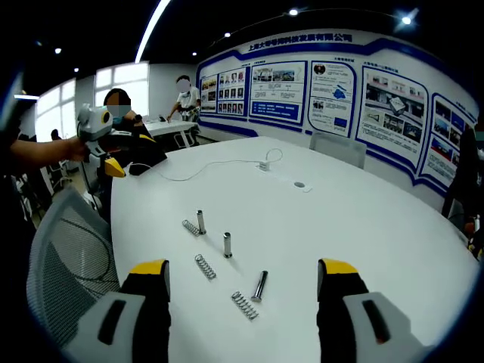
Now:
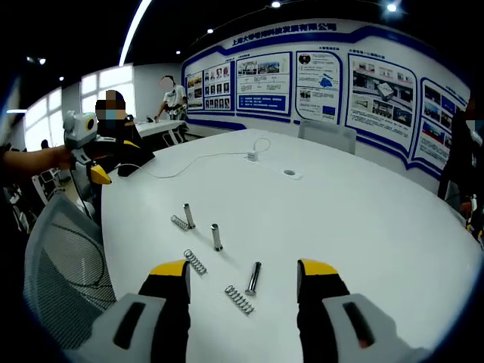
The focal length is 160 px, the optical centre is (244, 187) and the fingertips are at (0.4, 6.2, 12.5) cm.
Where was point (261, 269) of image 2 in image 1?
[268, 277]
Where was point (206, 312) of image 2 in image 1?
[211, 316]
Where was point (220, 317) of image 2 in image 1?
[225, 320]
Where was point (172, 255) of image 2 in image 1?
[181, 258]
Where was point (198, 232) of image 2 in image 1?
[208, 238]
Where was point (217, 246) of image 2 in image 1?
[227, 253]
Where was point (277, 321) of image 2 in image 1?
[280, 328]
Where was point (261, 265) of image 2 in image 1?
[267, 274]
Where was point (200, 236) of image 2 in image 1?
[210, 242]
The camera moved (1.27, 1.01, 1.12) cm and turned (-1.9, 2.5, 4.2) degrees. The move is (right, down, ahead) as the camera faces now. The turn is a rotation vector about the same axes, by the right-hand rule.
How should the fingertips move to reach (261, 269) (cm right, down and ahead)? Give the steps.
Match in image 1: (268, 277)
Lens distortion: too large to triangulate
Estimated depth ≈ 23.7 cm
Right of the camera ≈ 2.8 cm
Down from the camera ≈ 13.5 cm
Offset = (right, down, depth) - fingertips = (2.8, 13.5, 23.7) - (0.4, 6.2, 12.5) = (2.4, 7.3, 11.2) cm
Would closing now pinch that exact spot? no
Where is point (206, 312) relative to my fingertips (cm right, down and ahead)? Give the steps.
Match in image 1: (211, 316)
Lens distortion: too large to triangulate
Estimated depth ≈ 16.8 cm
Right of the camera ≈ -5.4 cm
Down from the camera ≈ 17.6 cm
Offset = (right, down, depth) - fingertips = (-5.4, 17.6, 16.8) - (0.4, 6.2, 12.5) = (-5.8, 11.4, 4.3) cm
Would closing now pinch that exact spot? no
